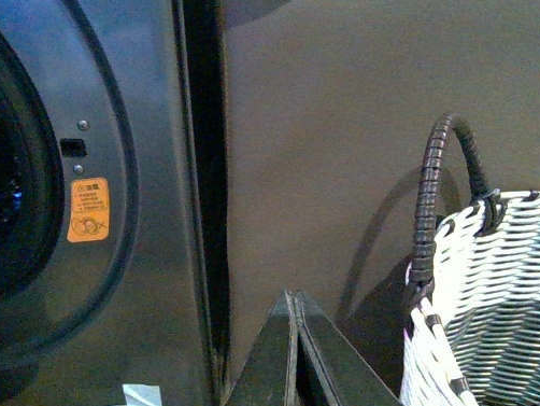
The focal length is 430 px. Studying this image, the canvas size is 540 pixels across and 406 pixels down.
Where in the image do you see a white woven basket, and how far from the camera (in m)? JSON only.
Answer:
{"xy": [502, 295], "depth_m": 0.424}

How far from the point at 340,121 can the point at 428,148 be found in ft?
0.318

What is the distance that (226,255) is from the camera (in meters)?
0.433

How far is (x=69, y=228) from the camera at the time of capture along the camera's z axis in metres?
0.365

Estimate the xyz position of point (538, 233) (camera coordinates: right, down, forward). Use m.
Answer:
(0.234, 0.026, 0.385)

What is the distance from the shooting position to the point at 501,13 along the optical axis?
0.974 feet

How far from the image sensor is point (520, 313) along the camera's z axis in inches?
17.63

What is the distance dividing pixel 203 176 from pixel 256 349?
30.1 centimetres

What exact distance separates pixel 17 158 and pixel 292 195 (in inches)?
8.89

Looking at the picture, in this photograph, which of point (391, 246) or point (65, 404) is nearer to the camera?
point (391, 246)

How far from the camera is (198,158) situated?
1.170 feet

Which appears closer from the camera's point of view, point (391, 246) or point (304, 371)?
point (304, 371)

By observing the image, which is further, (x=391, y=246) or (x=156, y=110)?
(x=391, y=246)

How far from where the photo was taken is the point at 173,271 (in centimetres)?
38.8

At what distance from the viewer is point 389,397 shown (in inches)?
2.72

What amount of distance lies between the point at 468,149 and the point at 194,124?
0.204 metres

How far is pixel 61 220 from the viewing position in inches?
14.19

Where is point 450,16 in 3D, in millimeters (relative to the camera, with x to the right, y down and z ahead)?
(122, -127, 297)

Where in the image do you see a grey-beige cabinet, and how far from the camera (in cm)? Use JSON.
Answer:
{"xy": [353, 102], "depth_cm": 32.4}
